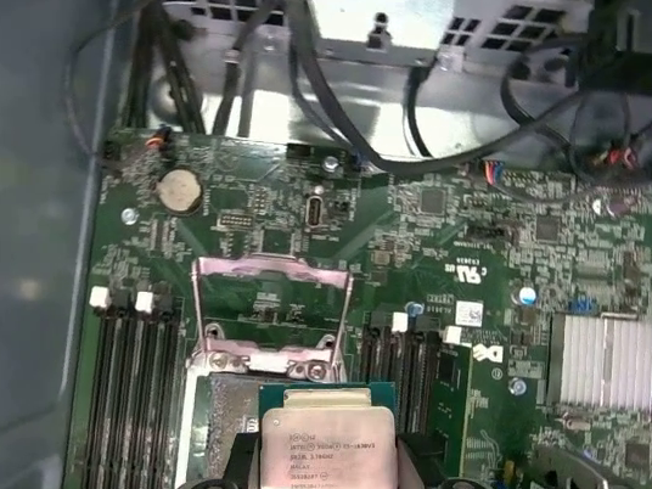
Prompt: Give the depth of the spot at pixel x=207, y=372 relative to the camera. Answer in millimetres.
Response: 221 millimetres

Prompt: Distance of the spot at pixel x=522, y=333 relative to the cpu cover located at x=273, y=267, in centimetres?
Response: 12.5 centimetres

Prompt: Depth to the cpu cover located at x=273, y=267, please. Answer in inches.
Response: 9.2 inches

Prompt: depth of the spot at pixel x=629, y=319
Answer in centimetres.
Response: 24.0 centimetres

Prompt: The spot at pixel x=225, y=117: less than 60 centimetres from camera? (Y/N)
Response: Y

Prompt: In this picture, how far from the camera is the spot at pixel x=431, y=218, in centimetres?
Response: 24.1 centimetres

